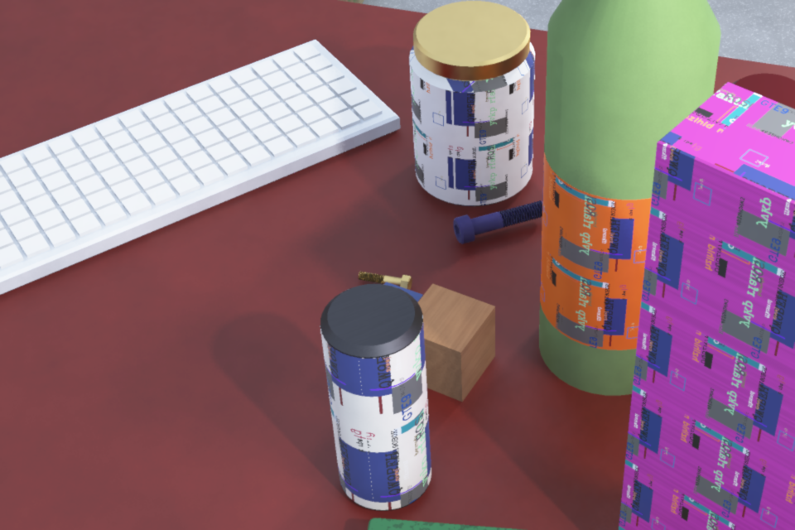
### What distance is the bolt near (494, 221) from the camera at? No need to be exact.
Around 36 in

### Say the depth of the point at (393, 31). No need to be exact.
Around 44 in

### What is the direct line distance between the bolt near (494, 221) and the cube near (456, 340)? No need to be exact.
Around 6 in

